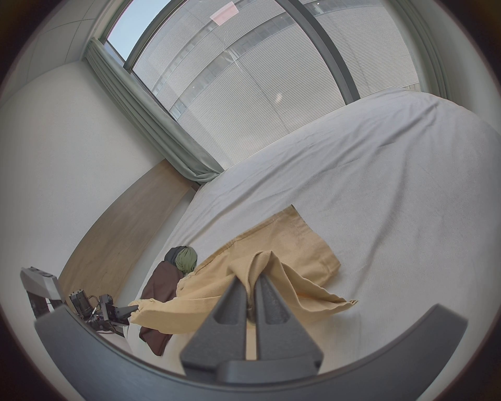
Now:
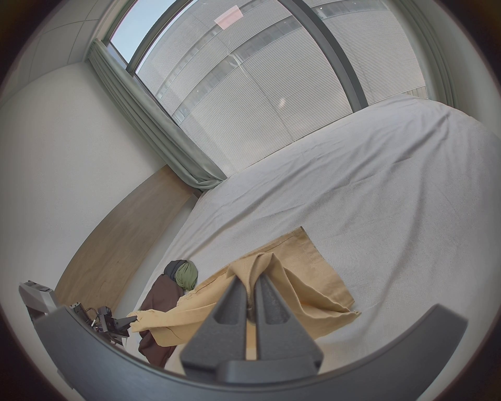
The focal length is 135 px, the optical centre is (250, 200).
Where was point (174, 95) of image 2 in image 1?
[171, 91]
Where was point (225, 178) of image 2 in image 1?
[222, 170]
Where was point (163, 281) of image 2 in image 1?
[163, 267]
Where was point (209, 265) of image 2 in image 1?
[208, 248]
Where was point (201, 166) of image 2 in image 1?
[198, 160]
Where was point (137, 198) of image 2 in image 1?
[137, 191]
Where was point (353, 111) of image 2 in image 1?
[345, 104]
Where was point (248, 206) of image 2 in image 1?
[244, 192]
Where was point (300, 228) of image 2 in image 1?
[291, 206]
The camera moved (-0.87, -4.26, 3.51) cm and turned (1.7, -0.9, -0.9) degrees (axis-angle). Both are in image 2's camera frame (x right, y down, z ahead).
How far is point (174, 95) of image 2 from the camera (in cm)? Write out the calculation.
Match in image 1: (171, 91)
Lens distortion: too large to triangulate
Depth by eye ≈ 94.3 cm
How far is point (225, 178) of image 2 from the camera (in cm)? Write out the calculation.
Match in image 1: (222, 170)
Lens distortion: small
Corrected for the turn = (222, 170) rotated by (-1.7, 0.9, 0.9) degrees = (225, 174)
Parallax in y = 174 - 178 = -4 px, too small to triangulate
Depth by eye ≈ 132.8 cm
